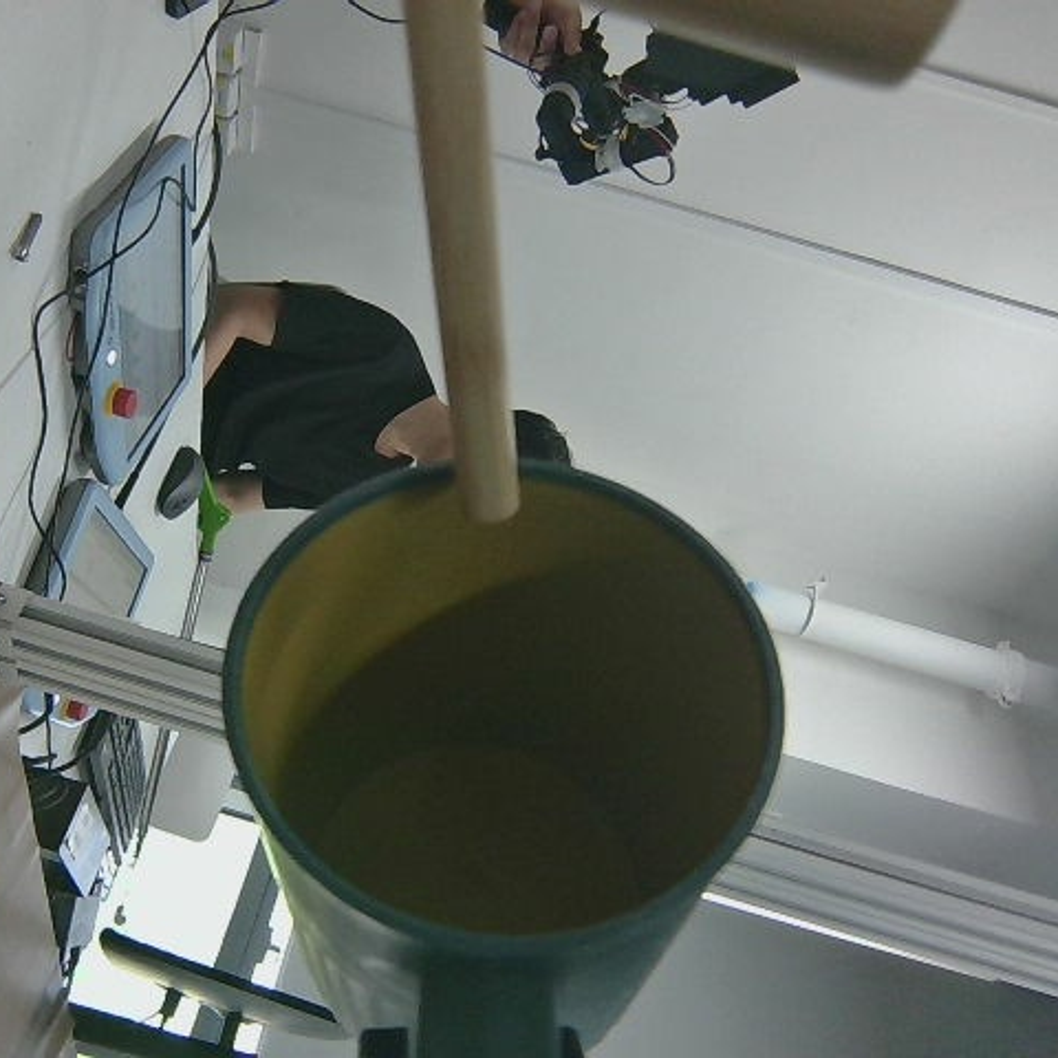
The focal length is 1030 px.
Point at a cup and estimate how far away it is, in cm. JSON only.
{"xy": [505, 732], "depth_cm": 21.0}
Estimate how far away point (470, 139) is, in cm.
12.7
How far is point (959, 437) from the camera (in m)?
2.642
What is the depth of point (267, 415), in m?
1.814
